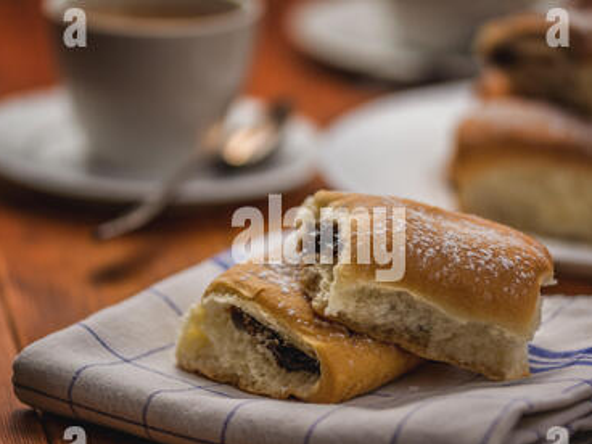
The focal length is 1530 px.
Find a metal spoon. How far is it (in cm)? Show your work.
Location: (219, 155)
Edges: (97, 238), (291, 110)
Size in the image = sqrt((291 - 97)^2 + (238 - 110)^2) = 232 px
Actual size: about 10.1 cm
Depth = focal length * actual size / size in the image = 1530 * 10.1 / 232 = 66.6 cm
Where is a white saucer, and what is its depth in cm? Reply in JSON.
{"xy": [73, 172], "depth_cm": 62.9}
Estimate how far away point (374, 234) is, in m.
0.431
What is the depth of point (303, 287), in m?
0.441
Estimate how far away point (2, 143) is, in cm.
65.4
